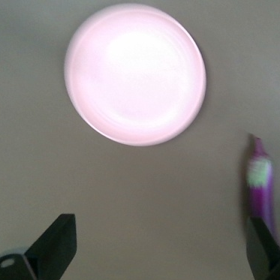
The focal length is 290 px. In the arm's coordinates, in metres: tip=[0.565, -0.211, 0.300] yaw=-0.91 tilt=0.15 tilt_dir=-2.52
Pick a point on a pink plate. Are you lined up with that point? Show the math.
Pink plate: pixel (134, 73)
Going straight down, the gripper lands at: (174, 121)
Gap right in the image ≈ -0.057 m
Gap up in the image ≈ 0.070 m
Image right, in the arm's axes = (cos(yaw), sin(yaw)) = (cos(-0.91), sin(-0.91)) = (0.614, -0.790)
Image up, in the arm's axes = (-sin(yaw), cos(yaw)) = (0.790, 0.614)
Move = gap right · image right + gap up · image up = -0.057 · (0.614, -0.790) + 0.070 · (0.790, 0.614) = (0.020, 0.088) m
Goal = tip + move = (0.565, -0.211) + (0.020, 0.088) = (0.585, -0.123) m
Length of the move = √(0.020² + 0.088²) = 0.090 m
Lined up (within 0.02 m)? 0.090 ≥ 0.02, so no
